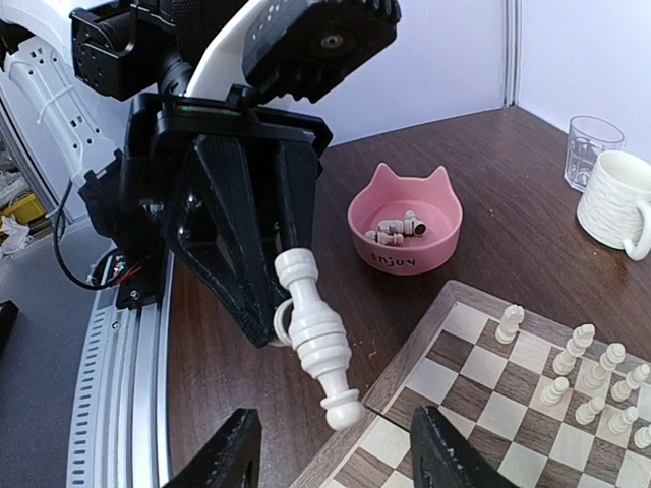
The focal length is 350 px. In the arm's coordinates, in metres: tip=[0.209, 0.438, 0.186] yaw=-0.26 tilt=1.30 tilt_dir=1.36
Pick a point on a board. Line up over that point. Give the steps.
Board: at (484, 383)
Going straight down, the gripper lands at: (336, 426)
Gap right in the picture: about 0.091 m
Gap up in the picture: about 0.071 m
Picture right, in the arm's axes = (cos(yaw), sin(yaw)) = (cos(-0.26), sin(-0.26)) = (0.966, -0.257)
Picture up, in the arm's axes = (-sin(yaw), cos(yaw)) = (0.257, 0.966)
Move = gap right * picture right + gap up * picture up = 0.091 * (0.966, -0.257) + 0.071 * (0.257, 0.966) = (0.106, 0.045) m
New position = tip + move = (0.209, 0.438) + (0.106, 0.045) = (0.315, 0.483) m
Length of the move = sqrt(0.106^2 + 0.045^2) = 0.115 m
Lined up before moving (within 0.02 m)? 0.115 >= 0.02, so no
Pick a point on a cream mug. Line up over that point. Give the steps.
Cream mug: at (613, 212)
Going straight down, the gripper lands at: (336, 426)
Gap right in the picture: about 0.300 m
Gap up in the picture: about 0.211 m
Picture right, in the arm's axes = (cos(yaw), sin(yaw)) = (cos(-0.26), sin(-0.26)) = (0.966, -0.257)
Picture up, in the arm's axes = (-sin(yaw), cos(yaw)) = (0.257, 0.966)
Move = gap right * picture right + gap up * picture up = 0.300 * (0.966, -0.257) + 0.211 * (0.257, 0.966) = (0.344, 0.127) m
New position = tip + move = (0.209, 0.438) + (0.344, 0.127) = (0.553, 0.565) m
Length of the move = sqrt(0.344^2 + 0.127^2) = 0.367 m
Lined up before moving (within 0.02 m)? 0.367 >= 0.02, so no
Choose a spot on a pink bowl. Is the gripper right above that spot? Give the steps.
Pink bowl: at (390, 195)
Going straight down, the gripper lands at: (336, 426)
Gap right in the picture: about 0.049 m
Gap up in the picture: about 0.328 m
Picture right, in the arm's axes = (cos(yaw), sin(yaw)) = (cos(-0.26), sin(-0.26)) = (0.966, -0.257)
Picture up, in the arm's axes = (-sin(yaw), cos(yaw)) = (0.257, 0.966)
Move = gap right * picture right + gap up * picture up = 0.049 * (0.966, -0.257) + 0.328 * (0.257, 0.966) = (0.132, 0.304) m
New position = tip + move = (0.209, 0.438) + (0.132, 0.304) = (0.341, 0.742) m
Length of the move = sqrt(0.132^2 + 0.304^2) = 0.331 m
Lined up (within 0.02 m)? 0.331 >= 0.02, so no
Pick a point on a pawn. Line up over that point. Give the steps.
Pawn: at (552, 393)
Going straight down, the gripper lands at: (336, 426)
Gap right in the picture: about 0.136 m
Gap up in the picture: about 0.044 m
Picture right, in the arm's axes = (cos(yaw), sin(yaw)) = (cos(-0.26), sin(-0.26)) = (0.966, -0.257)
Picture up, in the arm's axes = (-sin(yaw), cos(yaw)) = (0.257, 0.966)
Move = gap right * picture right + gap up * picture up = 0.136 * (0.966, -0.257) + 0.044 * (0.257, 0.966) = (0.143, 0.008) m
New position = tip + move = (0.209, 0.438) + (0.143, 0.008) = (0.352, 0.446) m
Length of the move = sqrt(0.143^2 + 0.008^2) = 0.143 m
Lined up before moving (within 0.02 m)? 0.143 >= 0.02, so no
